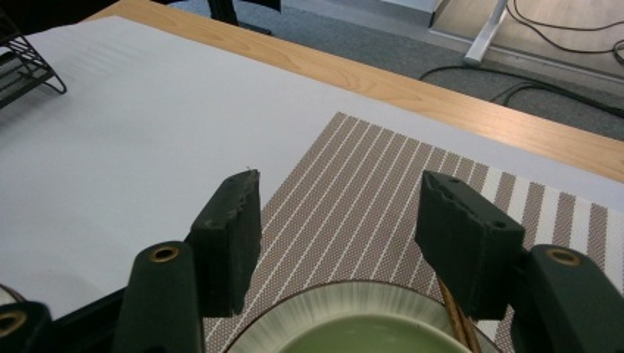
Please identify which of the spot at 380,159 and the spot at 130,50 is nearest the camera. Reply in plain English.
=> The nearer to the camera, of the spot at 380,159 and the spot at 130,50, is the spot at 380,159.
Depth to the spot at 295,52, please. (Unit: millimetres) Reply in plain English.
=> The estimated depth of the spot at 295,52 from the camera is 432 millimeters.
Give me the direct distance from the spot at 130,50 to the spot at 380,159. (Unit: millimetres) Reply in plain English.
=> From the spot at 130,50 to the spot at 380,159 it is 356 millimeters.
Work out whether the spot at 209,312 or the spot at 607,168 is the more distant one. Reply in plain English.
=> In terms of distance to the camera, between the spot at 209,312 and the spot at 607,168 the larger belongs to the spot at 607,168.
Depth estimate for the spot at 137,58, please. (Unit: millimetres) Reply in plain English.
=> The spot at 137,58 lies at roughly 404 millimeters from the camera.
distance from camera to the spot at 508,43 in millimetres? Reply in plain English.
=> The range from the camera to the spot at 508,43 is 1494 millimeters.
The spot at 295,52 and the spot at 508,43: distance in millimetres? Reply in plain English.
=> The segment joining the spot at 295,52 and the spot at 508,43 has a length of 1498 millimeters.
